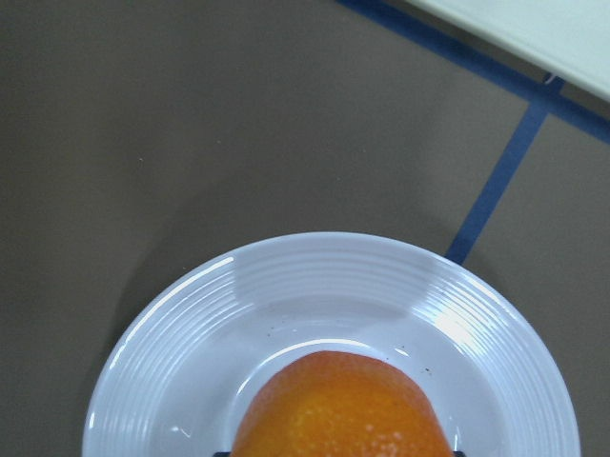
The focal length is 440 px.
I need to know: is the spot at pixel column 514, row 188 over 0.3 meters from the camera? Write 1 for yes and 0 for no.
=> 0
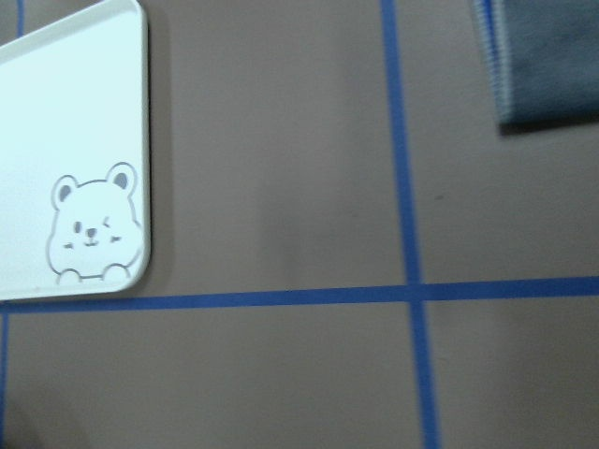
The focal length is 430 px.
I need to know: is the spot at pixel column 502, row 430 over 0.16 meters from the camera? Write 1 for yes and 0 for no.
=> 1
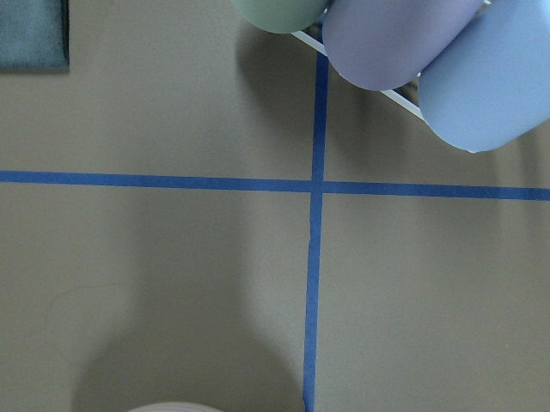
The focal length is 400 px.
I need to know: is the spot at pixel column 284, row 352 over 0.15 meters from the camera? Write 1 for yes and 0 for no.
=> 1
